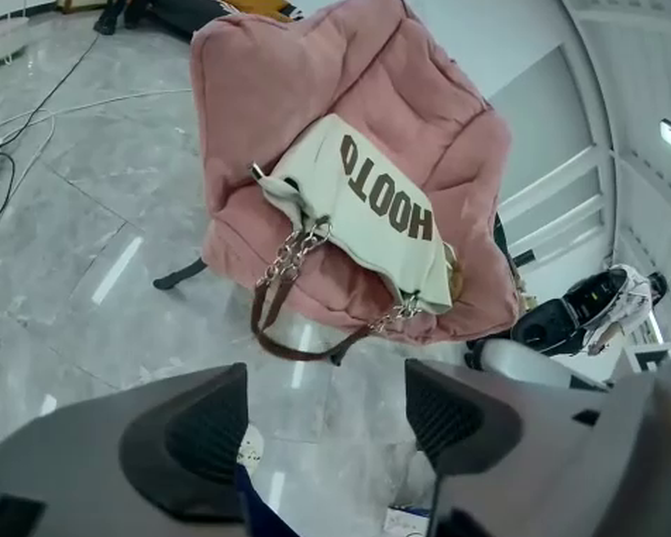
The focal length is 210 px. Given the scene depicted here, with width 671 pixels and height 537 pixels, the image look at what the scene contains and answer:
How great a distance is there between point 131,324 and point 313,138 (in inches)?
22.56

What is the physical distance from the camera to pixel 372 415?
72.2cm

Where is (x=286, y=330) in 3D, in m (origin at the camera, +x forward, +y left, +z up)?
(0.660, 0.155, -0.201)

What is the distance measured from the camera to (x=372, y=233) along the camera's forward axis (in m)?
0.32

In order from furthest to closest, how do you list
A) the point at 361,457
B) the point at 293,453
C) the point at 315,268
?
the point at 361,457 > the point at 293,453 > the point at 315,268

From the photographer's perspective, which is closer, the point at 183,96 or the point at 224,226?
the point at 224,226

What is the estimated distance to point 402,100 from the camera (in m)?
0.49

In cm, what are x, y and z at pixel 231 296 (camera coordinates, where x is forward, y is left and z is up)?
(58.9, 30.7, -8.5)

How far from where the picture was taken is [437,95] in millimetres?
468

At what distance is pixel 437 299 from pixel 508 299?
16.1cm

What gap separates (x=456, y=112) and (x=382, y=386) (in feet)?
3.33

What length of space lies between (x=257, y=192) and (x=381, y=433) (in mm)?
915

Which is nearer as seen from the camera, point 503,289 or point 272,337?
point 503,289

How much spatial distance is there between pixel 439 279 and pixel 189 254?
0.64m

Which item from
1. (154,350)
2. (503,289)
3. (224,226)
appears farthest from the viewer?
(154,350)

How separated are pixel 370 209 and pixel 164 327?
0.55 metres

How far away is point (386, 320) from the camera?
326 mm

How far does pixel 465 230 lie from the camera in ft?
1.42

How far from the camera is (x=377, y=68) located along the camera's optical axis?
0.42 meters

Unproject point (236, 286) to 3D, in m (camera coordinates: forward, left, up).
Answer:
(0.608, 0.302, -0.057)

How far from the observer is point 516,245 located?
9.883 ft

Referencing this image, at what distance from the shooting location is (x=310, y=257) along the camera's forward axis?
0.28 m

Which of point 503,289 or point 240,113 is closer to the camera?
point 240,113
